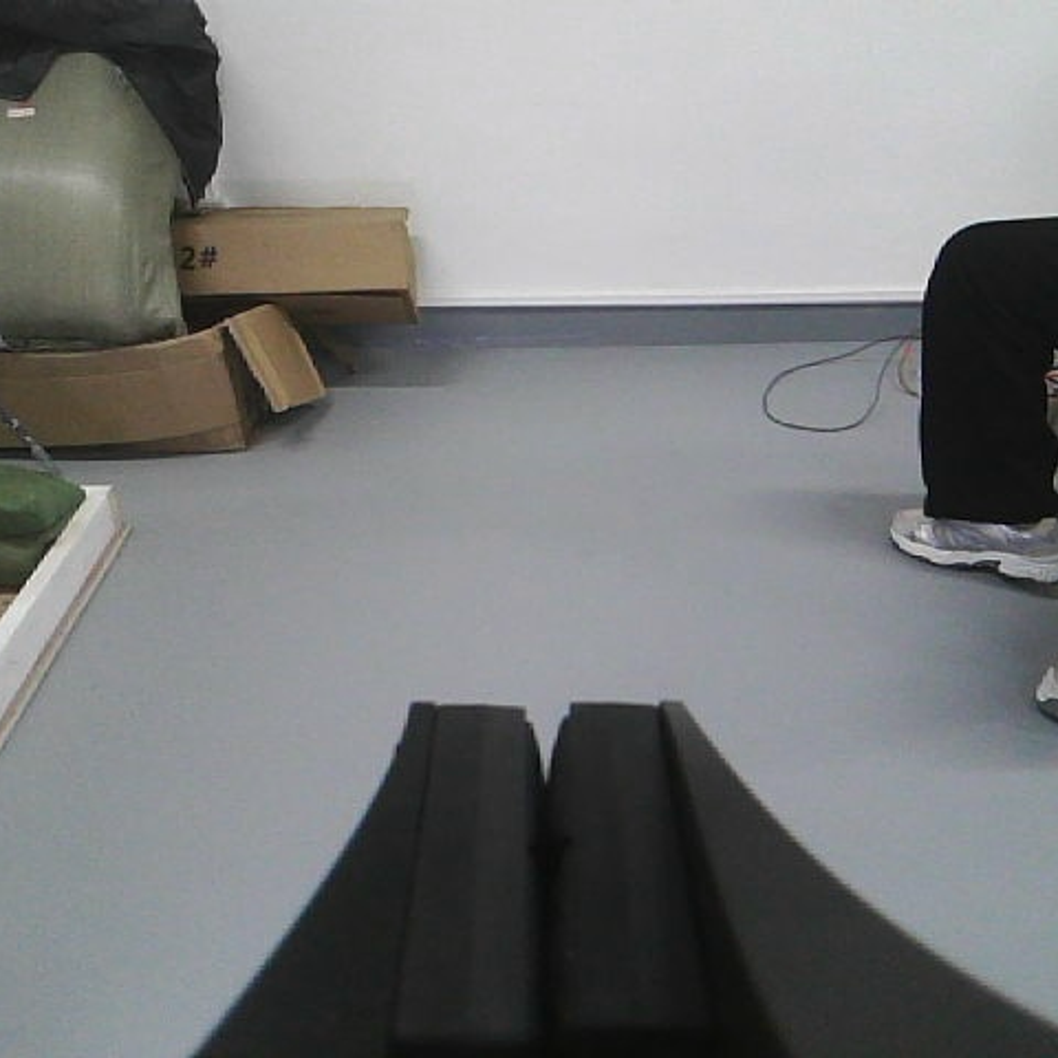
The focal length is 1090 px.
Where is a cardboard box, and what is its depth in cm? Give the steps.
Pixel: (338, 265)
Endpoints: (295, 208), (295, 320)
Size in the image = 320 - 208 = 112 px
True size: about 25.4 cm
Distance = focal length * true size / size in the image = 1090 * 25.4 / 112 = 247.2 cm
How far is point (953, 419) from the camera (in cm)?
169.5
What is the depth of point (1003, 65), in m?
2.334
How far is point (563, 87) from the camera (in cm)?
236.0
